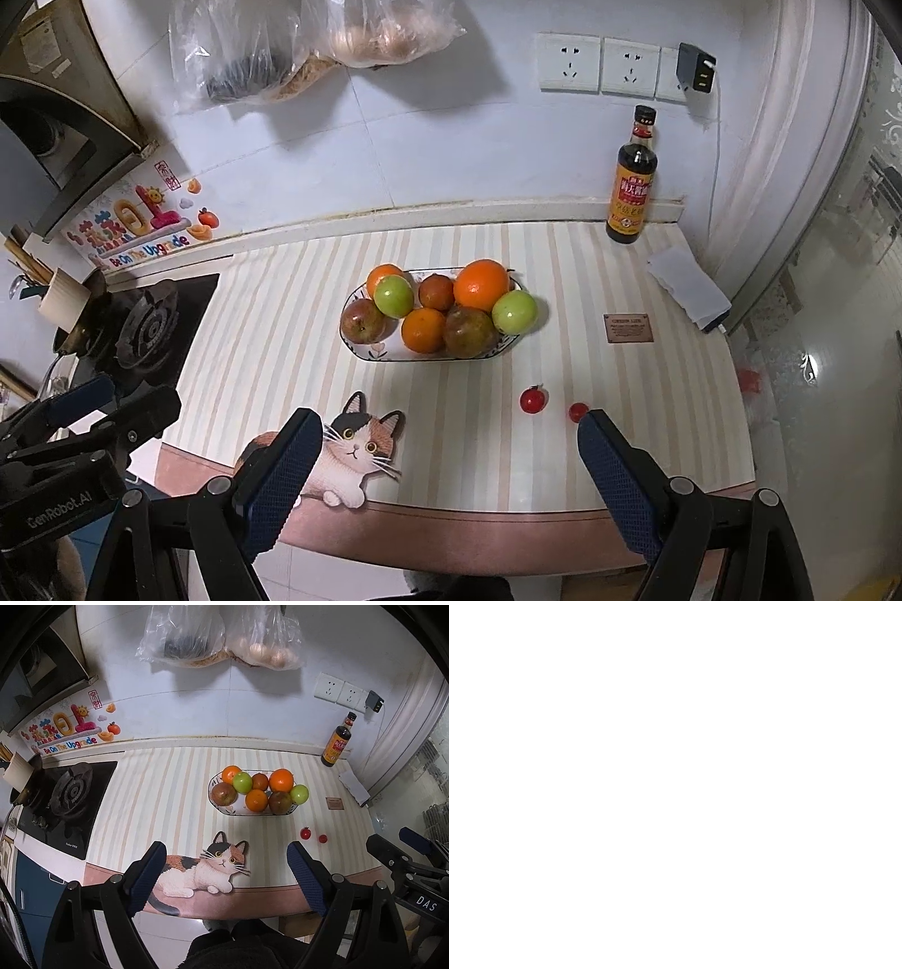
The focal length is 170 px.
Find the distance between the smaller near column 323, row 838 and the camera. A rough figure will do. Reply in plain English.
Roughly 0.43 m.
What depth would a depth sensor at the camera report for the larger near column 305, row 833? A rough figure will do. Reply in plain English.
It's roughly 0.43 m from the lens.
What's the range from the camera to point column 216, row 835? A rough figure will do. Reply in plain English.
0.45 m, roughly.
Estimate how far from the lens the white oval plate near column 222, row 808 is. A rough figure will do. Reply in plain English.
0.47 m.
